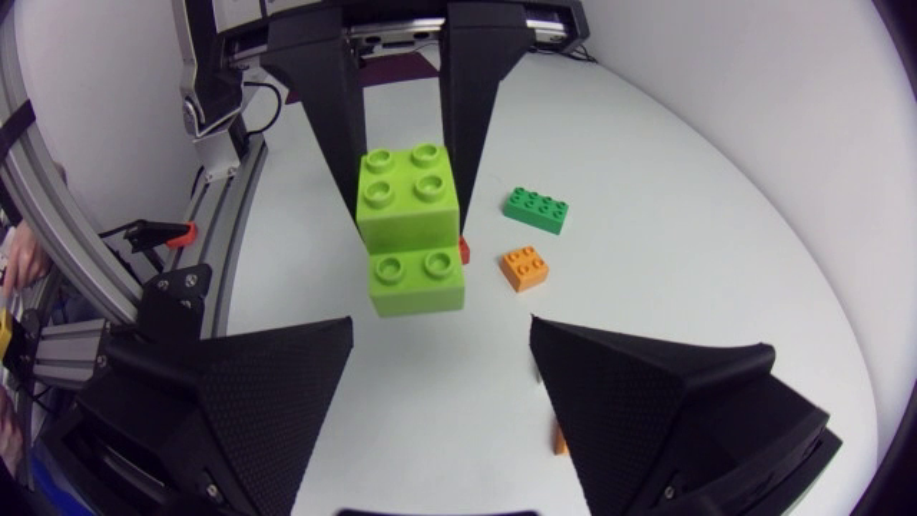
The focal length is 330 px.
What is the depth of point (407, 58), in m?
0.78
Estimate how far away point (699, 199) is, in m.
0.38
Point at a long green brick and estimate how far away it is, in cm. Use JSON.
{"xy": [409, 201], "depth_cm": 9.8}
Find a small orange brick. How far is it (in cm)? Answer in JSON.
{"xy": [523, 267], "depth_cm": 27.6}
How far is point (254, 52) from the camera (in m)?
0.10
